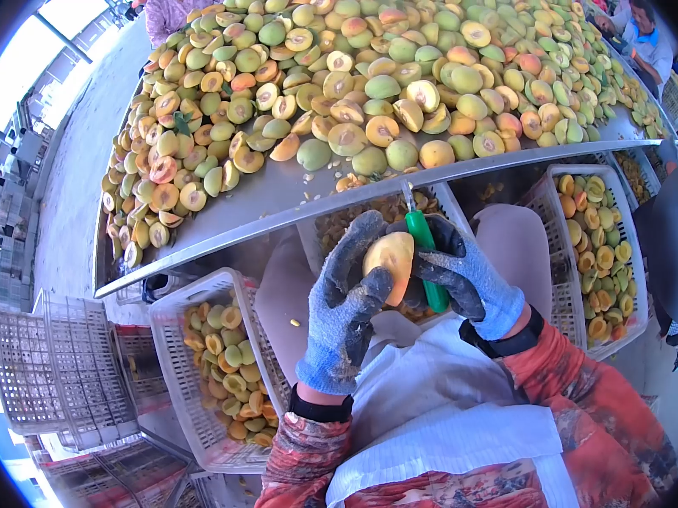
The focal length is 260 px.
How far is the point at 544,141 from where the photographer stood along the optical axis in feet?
1.263

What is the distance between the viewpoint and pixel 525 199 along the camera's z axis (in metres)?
0.679

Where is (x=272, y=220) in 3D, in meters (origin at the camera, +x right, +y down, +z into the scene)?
(-0.105, -0.053, 0.401)

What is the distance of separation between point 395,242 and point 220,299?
2.239 ft

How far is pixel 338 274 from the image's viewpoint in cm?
23.1

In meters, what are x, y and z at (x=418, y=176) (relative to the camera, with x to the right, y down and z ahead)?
(0.123, -0.122, 0.382)

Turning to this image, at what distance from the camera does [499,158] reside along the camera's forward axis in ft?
1.179

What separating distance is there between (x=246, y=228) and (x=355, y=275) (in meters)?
0.247

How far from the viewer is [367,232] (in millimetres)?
234

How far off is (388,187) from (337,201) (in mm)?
81

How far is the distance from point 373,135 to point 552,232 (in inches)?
21.86

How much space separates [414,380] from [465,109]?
1.521ft

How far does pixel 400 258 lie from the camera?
0.211 meters

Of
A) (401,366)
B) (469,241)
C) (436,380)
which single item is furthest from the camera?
(401,366)

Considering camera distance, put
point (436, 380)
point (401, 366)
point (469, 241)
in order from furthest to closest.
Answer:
point (401, 366) → point (436, 380) → point (469, 241)

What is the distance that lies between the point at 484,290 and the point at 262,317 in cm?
40.7

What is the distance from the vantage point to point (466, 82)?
15.23 inches

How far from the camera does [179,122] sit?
0.462 meters

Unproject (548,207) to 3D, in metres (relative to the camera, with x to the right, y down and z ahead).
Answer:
(0.573, -0.132, 0.533)

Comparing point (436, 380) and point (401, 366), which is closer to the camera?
point (436, 380)

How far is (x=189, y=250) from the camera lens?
16.94 inches
